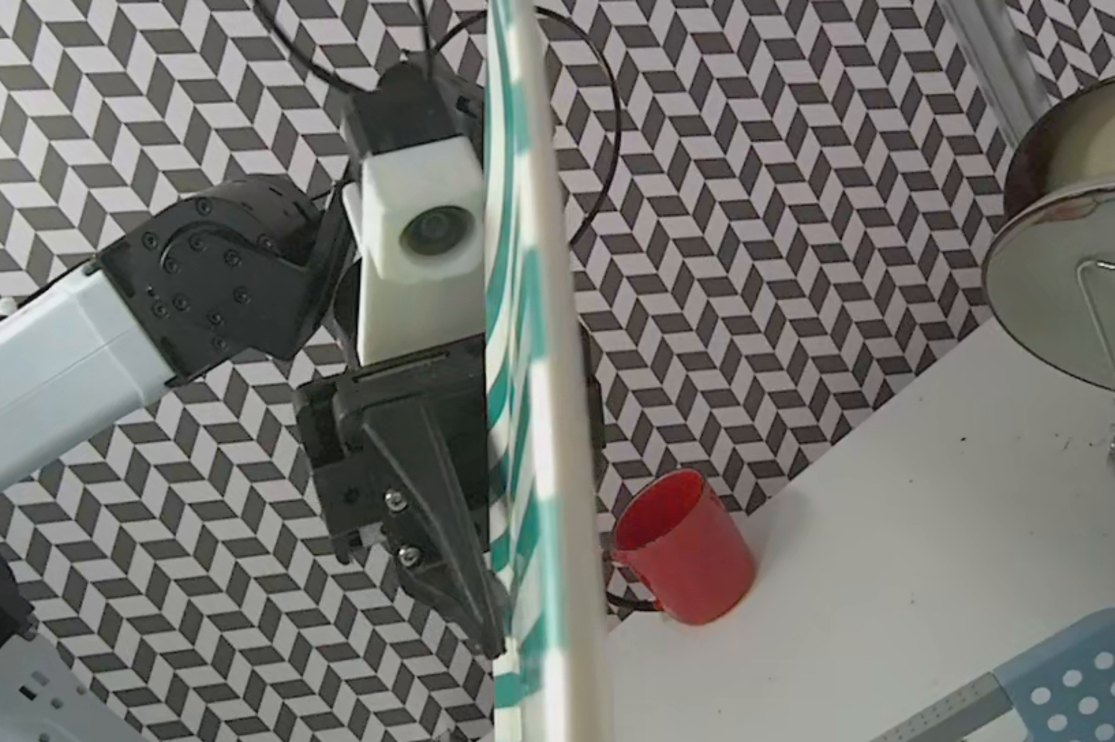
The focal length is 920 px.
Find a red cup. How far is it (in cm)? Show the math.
Position in the image: (687, 551)
Endpoints: (646, 585), (727, 512)
Apparent span = √((727 - 646)² + (585 - 512)²) = 109 px
Physical span ≈ 7.6 cm
Depth = focal length × physical span / apparent span = 920 × 7.6 / 109 = 64.1 cm
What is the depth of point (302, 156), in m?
0.70
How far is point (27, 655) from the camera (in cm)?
41.7
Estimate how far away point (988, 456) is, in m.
0.61
